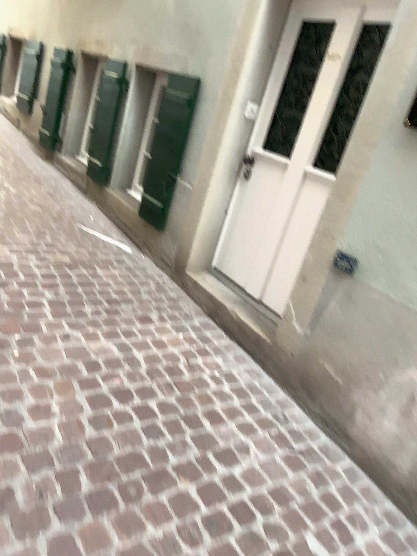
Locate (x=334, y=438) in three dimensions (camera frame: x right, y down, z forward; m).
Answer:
(0.57, 0.75, 2.08)

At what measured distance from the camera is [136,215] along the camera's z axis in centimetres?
368

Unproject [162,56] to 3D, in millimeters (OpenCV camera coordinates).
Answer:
(-330, -1581, 3406)

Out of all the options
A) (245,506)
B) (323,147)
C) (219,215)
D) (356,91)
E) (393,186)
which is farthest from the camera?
(219,215)

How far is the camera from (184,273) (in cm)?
309

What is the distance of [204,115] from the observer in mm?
2904

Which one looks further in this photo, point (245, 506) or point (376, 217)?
point (376, 217)

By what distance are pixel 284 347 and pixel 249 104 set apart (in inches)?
58.7

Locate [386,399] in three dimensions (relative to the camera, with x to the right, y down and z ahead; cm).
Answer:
(73, 52, 190)

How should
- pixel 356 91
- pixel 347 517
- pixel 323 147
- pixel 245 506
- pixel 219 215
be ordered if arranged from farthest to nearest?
pixel 219 215, pixel 323 147, pixel 356 91, pixel 347 517, pixel 245 506

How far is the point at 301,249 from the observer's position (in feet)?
8.34

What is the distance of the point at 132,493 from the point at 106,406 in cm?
40

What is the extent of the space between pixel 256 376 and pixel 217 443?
0.62 metres

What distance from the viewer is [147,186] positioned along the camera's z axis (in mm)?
3363

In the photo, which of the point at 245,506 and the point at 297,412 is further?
the point at 297,412

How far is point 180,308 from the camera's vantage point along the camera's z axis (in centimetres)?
283

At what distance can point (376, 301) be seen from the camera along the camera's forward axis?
1.96m

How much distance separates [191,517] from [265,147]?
208cm

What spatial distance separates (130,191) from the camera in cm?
399

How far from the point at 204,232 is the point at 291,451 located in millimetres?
1528

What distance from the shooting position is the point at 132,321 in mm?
2523

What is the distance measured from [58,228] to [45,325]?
4.38 ft

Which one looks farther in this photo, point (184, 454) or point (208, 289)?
point (208, 289)
